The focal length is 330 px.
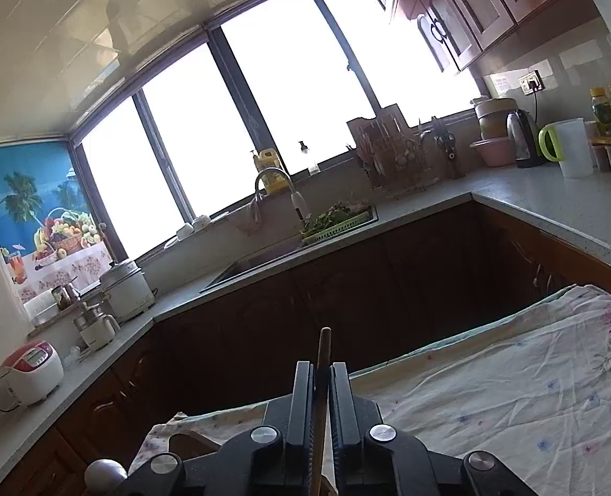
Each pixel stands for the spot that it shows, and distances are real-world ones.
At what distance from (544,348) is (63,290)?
2.01 m

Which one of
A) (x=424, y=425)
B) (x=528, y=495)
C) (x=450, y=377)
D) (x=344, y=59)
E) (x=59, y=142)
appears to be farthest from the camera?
(x=59, y=142)

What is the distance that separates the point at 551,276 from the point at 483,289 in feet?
1.77

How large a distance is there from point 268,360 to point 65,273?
1.43 m

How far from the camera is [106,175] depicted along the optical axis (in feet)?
6.70

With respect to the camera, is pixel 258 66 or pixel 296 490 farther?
pixel 258 66

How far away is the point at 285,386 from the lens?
1.33 m

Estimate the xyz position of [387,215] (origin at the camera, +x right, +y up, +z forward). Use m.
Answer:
(0.299, 0.122, 1.159)

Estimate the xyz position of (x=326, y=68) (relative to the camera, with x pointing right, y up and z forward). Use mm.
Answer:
(109, 1040, 1660)

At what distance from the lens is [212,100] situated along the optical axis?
1.82 metres

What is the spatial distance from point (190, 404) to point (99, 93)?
2.14 metres

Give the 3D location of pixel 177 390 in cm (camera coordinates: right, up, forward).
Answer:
(-59.5, -63.6, 129.6)

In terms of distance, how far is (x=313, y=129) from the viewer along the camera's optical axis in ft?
5.74

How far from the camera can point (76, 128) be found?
1929mm

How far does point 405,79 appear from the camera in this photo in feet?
5.21

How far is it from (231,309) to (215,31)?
5.607 ft

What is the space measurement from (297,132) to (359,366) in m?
1.29

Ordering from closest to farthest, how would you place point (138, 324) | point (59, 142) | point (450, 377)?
point (450, 377) < point (138, 324) < point (59, 142)

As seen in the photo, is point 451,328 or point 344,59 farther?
point 344,59

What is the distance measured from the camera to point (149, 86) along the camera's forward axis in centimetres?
185.3

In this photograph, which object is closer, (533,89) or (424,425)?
(424,425)

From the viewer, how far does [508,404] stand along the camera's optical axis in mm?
257

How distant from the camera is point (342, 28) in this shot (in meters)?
1.58
